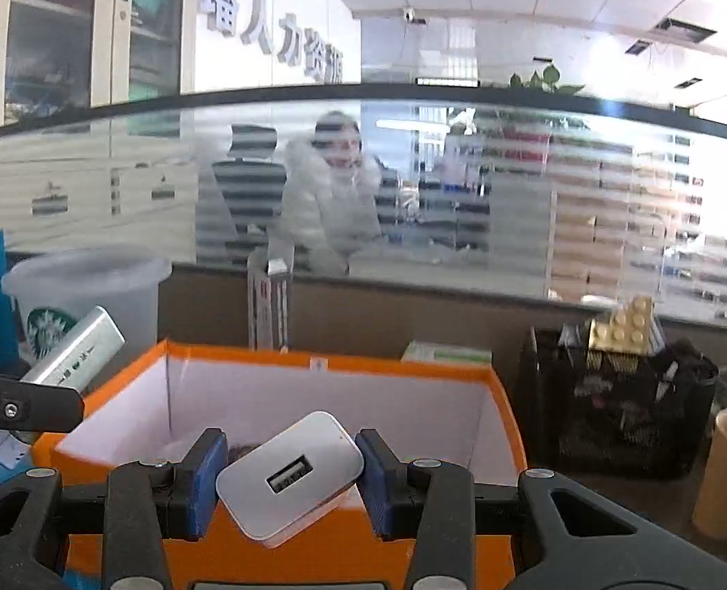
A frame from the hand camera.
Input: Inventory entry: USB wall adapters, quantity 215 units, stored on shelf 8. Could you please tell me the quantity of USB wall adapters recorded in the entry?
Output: 215 units
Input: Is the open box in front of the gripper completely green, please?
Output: No, it is orange and white.
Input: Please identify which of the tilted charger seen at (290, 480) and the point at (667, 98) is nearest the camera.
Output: the tilted charger seen at (290, 480)
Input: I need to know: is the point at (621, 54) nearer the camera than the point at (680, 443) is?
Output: no
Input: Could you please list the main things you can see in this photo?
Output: There is a gripper with a white item between its jaws, an orange-edged open box, a translucent cup, a black mesh organizer, a glass partition and a person in a pale coat.
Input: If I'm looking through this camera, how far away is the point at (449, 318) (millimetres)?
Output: about 555 millimetres
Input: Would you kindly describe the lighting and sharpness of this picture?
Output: The scene is brightly lit, with a washed-out background and somewhat soft, grainy detail.
